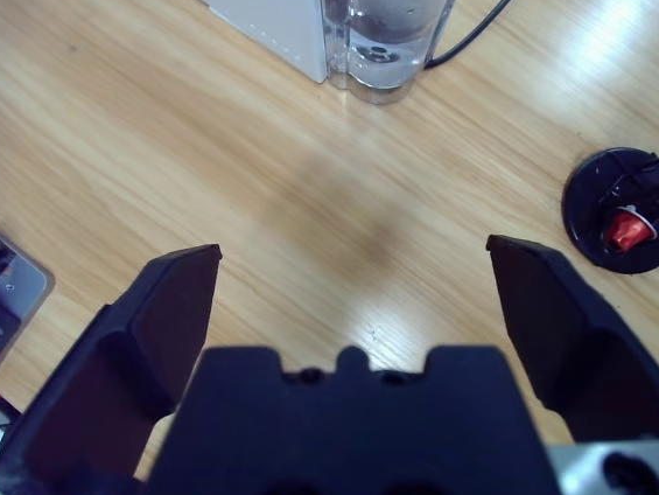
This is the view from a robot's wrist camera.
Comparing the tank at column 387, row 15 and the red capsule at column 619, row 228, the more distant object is the red capsule.
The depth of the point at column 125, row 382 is eight centimetres.
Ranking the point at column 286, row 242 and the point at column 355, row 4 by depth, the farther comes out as the point at column 286, row 242.
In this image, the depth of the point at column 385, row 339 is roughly twenty-nine centimetres.
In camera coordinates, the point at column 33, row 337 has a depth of thirty centimetres.
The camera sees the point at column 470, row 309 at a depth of twenty-nine centimetres.
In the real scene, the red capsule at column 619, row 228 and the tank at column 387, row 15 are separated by twenty-three centimetres, point to point.
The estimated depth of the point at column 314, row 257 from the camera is thirty centimetres.
